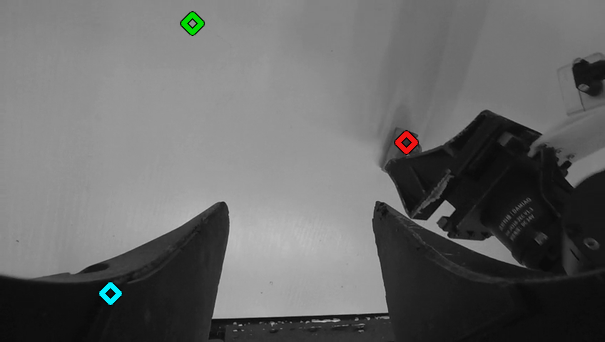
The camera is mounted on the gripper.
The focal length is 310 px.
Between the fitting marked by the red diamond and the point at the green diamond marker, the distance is 9.5in.
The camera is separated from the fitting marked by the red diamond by 13.3in.
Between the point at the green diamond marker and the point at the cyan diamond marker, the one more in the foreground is the point at the cyan diamond marker.
